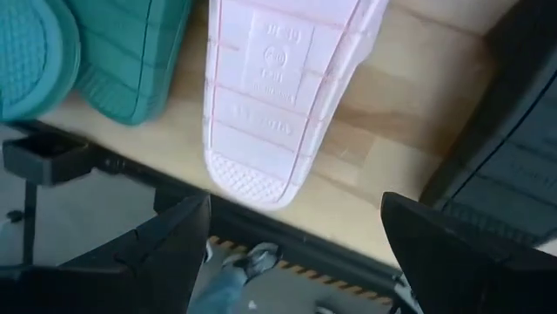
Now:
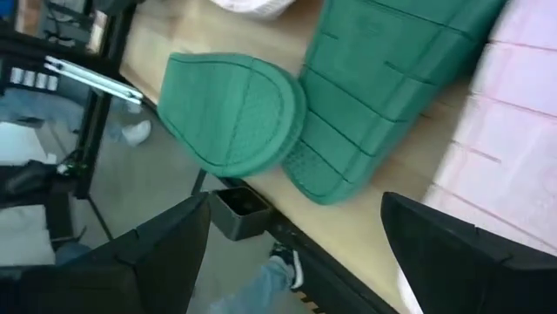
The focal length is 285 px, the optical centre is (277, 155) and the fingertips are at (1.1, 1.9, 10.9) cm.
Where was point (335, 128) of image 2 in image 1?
[113, 44]
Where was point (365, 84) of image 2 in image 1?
out of view
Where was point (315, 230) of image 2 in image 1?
[140, 154]
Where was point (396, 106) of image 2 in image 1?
[157, 10]
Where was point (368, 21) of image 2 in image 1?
out of view
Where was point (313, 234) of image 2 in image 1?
[140, 158]
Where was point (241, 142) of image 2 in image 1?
[12, 75]
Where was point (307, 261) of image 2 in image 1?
[144, 184]
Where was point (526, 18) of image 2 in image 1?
out of view
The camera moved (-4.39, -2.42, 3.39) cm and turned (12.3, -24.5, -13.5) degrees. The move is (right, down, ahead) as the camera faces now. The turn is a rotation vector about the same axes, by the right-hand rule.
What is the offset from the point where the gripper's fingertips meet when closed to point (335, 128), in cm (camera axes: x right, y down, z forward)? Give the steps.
In image 1: (113, 44)
Lens distortion: small
Corrected for the turn = (113, 44) rotated by (-12.3, 24.5, 13.5) degrees = (272, 103)
Disparity in x = 272 − 335 = -63 px
Pixels from centre = 272 − 277 = -5 px
Depth = (focal length × move right − pixels from centre × move ahead) ÷ disparity = (285 × (-4.39) − (-5) × 3.39) ÷ (-63) = (-1251.15 − (-16.95)) ÷ (-63) = -1234.2 ÷ (-63) = 19.6 cm
Right of the camera = (x − centre x) × depth ÷ focal length = (335 − 277) × 19.6 ÷ 285 = 4.0 cm
Down from the camera = (y − centre y) × depth ÷ focal length = (128 − 155) × 19.6 ÷ 285 = -1.9 cm
Offset = (right, down, depth) − fingertips = (4.0, -1.9, 19.6) − (1.1, 1.9, 10.9) = (2.9, -3.8, 8.7) cm
Between the fingers? no
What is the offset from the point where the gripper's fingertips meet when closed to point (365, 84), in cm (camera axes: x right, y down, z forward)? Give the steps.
In image 1: out of view, so can't triangulate
Depth by eye ≈ 17.3 cm
Right of the camera = (x − centre x) × depth ÷ focal length = (365 − 277) × 17.3 ÷ 285 = 5.3 cm
Down from the camera = (y − centre y) × depth ÷ focal length = (84 − 155) × 17.3 ÷ 285 = -4.3 cm
Offset = (right, down, depth) − fingertips = (5.3, -4.3, 17.3) − (1.1, 1.9, 10.9) = (4.2, -6.2, 6.4) cm
Between the fingers? no
